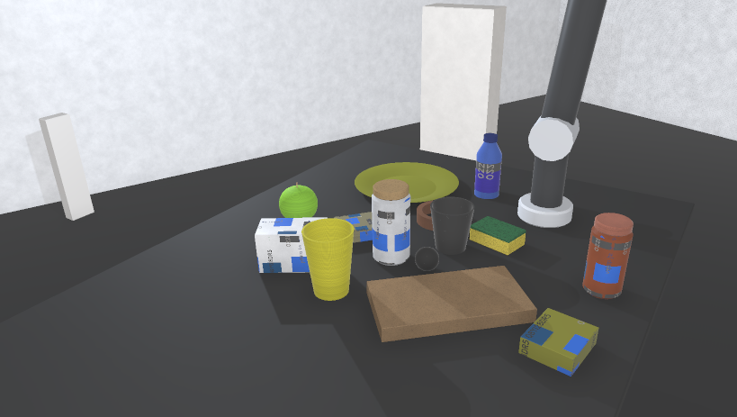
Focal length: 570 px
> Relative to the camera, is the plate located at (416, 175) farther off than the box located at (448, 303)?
Yes
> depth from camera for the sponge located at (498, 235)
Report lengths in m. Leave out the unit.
1.049
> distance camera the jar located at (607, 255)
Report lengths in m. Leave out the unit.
0.876
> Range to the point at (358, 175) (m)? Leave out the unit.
1.364
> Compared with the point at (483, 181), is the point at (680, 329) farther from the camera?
Yes
